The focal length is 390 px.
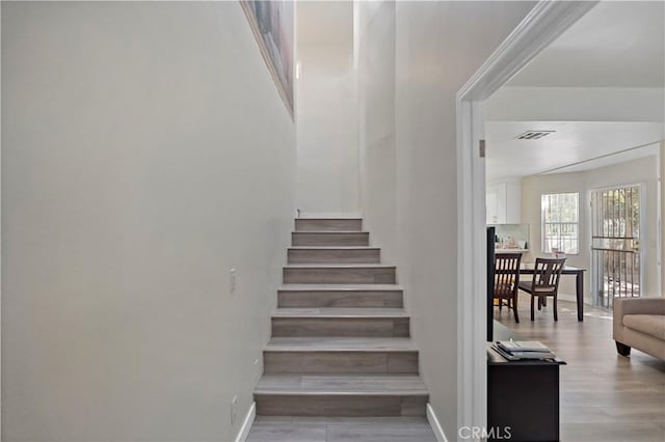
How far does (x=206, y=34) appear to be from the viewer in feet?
5.40

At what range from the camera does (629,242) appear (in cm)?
614

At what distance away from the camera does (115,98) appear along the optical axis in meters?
1.02

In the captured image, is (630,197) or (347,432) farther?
(630,197)

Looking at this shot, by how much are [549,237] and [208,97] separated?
7852 millimetres

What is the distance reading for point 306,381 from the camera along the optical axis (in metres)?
2.72

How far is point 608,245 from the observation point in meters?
6.64

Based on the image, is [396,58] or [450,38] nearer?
[450,38]

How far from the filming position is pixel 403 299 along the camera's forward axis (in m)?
3.40

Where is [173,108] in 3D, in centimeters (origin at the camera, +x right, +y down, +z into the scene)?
(-55, -39, 133)

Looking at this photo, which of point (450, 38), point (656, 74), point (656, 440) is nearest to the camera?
point (450, 38)

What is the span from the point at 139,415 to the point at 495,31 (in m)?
1.83

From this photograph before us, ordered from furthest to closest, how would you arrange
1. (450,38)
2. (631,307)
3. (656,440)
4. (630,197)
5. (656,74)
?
(630,197) > (631,307) > (656,74) > (656,440) > (450,38)

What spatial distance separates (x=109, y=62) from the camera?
1.00 meters

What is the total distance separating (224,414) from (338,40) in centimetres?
602

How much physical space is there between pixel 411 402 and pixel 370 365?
0.41m

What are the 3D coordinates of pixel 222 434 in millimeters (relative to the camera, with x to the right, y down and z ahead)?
(-531, 1034, 1866)

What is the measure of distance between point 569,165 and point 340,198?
4018 mm

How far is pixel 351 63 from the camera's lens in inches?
251

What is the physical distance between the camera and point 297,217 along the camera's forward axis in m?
5.29

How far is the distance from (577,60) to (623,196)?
4460 millimetres

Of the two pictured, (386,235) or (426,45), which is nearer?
(426,45)

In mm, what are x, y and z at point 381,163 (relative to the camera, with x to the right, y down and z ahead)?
(547, -639, 4273)
